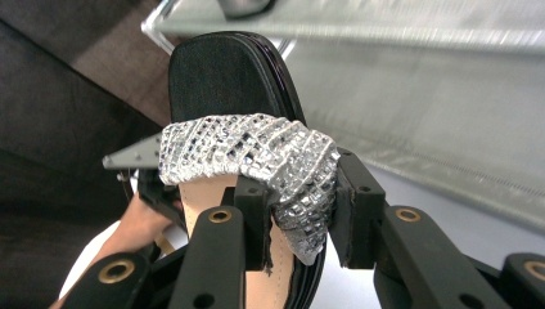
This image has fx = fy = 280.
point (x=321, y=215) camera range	3.5 inches
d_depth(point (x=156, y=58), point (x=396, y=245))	45.2 inches
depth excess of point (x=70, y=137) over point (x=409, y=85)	29.5 inches
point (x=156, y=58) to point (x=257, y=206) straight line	51.7 inches
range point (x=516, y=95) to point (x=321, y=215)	11.3 inches
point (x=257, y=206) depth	2.9 inches
